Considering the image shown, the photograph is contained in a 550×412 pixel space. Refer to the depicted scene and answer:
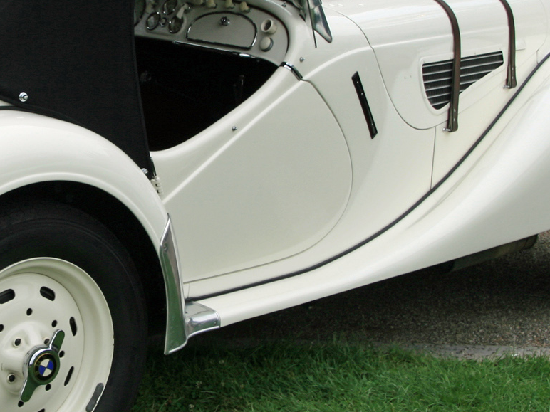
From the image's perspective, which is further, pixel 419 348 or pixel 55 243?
pixel 419 348

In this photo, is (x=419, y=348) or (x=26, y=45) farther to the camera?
(x=419, y=348)

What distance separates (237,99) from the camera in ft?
12.7

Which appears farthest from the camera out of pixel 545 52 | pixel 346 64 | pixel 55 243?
pixel 545 52

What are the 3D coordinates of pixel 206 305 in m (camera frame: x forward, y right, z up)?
(3.32, -0.19, -0.28)

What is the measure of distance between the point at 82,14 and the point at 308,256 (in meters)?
1.09

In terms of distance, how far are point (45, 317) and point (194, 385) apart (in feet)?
2.76

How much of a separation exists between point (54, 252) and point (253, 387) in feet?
3.40

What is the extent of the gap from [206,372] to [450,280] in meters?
1.44

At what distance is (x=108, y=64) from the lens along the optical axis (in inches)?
123

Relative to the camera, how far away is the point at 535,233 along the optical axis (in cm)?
408

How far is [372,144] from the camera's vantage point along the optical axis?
3872 mm

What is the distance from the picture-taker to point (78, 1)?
10.0 ft

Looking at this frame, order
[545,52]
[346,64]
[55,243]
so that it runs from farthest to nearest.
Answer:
[545,52]
[346,64]
[55,243]

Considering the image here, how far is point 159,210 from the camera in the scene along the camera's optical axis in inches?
120

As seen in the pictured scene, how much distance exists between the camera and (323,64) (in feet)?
12.1

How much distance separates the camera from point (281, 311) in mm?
3763

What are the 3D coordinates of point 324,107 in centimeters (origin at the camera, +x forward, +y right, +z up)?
(369, 15, 30)

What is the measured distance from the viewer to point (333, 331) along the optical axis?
165 inches

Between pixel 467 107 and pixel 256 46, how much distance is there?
876 mm

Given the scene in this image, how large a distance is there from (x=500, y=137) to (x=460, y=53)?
1.07 ft

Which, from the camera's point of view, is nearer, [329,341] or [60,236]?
[60,236]

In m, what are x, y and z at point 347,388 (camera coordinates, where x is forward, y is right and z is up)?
(3.65, 0.21, -0.54)
